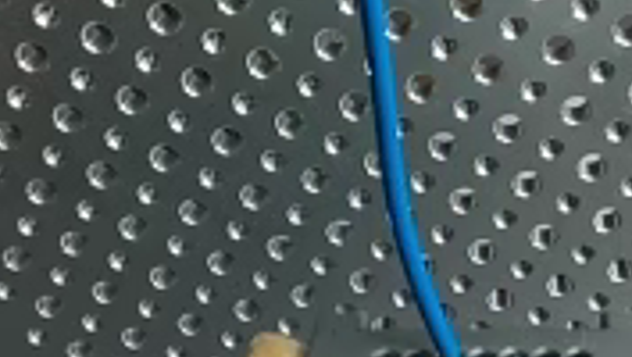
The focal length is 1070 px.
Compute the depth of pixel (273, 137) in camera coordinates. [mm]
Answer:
319 millimetres
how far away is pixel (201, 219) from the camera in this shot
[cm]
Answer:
33.8 centimetres
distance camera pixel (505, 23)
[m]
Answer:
0.295 metres
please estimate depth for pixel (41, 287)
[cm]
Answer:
35.9 centimetres
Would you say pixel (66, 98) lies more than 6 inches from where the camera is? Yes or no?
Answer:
yes
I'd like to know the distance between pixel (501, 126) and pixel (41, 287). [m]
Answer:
0.157 metres
